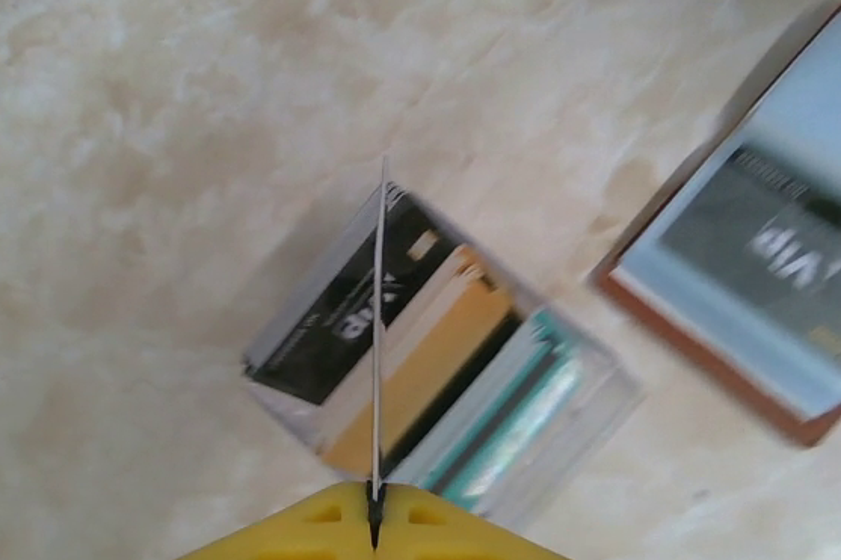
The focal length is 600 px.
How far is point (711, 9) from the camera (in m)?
0.27
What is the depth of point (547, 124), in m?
0.28
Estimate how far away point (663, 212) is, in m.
0.25
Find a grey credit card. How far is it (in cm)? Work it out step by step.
Position in the image: (760, 228)
Edge pixels: (756, 309), (834, 197)
Size in the image = √((834 − 756)² + (309 − 197)²) = 136 px
Actual size ≈ 5.2 cm
Distance from the camera = focal length × actual size ÷ size in the image = 600 × 5.2 ÷ 136 = 22.9 cm
